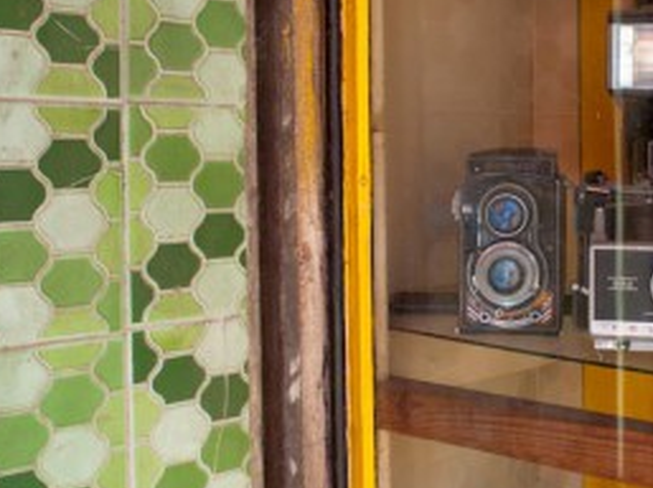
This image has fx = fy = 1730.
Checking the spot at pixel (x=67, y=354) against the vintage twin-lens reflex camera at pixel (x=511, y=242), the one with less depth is the spot at pixel (x=67, y=354).
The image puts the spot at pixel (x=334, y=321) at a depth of 116cm.
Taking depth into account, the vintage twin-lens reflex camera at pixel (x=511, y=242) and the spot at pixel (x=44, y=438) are 40cm apart.
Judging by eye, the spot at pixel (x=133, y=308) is 112cm from the camera.
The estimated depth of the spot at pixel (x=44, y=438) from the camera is 108cm.
